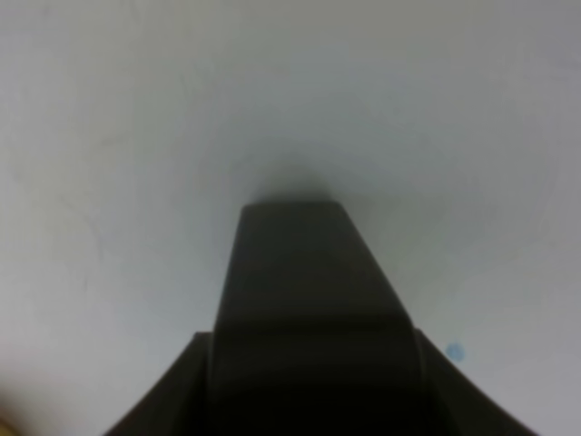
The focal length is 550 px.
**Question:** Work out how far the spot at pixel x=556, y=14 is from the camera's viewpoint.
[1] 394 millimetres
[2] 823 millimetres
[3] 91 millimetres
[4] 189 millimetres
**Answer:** 4

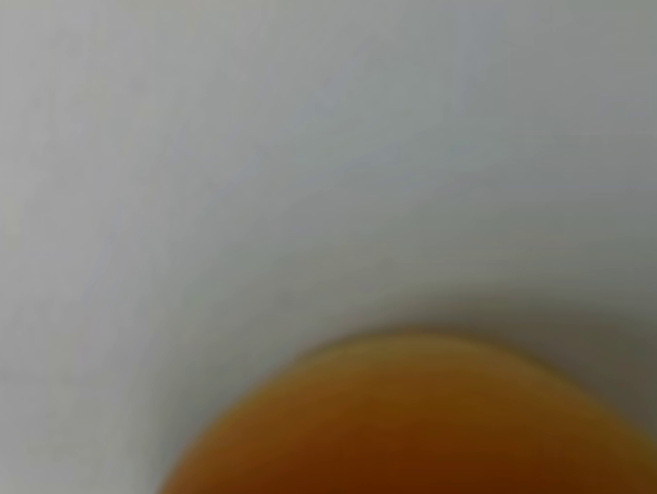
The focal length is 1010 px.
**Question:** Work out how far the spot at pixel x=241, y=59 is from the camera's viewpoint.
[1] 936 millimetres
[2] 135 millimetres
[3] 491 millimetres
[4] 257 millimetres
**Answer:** 2

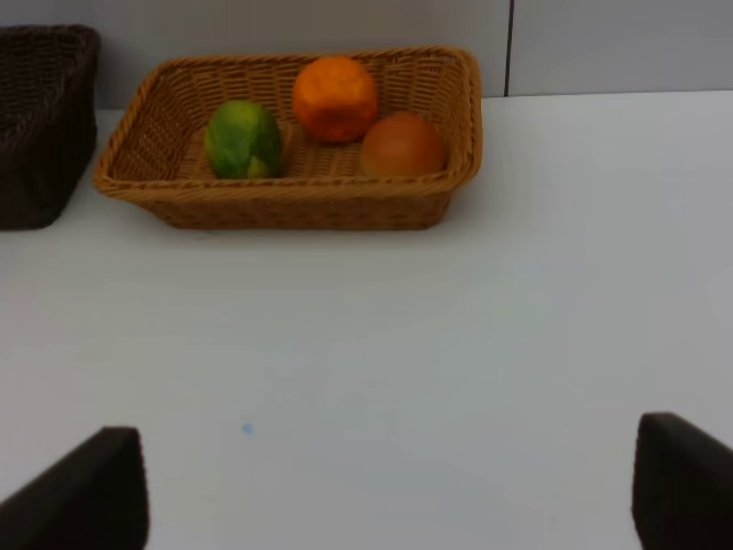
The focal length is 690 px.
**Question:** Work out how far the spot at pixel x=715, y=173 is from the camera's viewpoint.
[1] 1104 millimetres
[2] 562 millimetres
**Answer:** 2

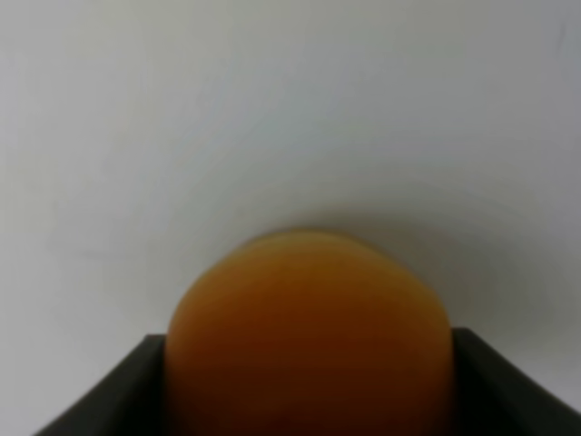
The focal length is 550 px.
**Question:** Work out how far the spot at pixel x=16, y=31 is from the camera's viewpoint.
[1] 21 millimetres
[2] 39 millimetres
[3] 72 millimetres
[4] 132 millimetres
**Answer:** 4

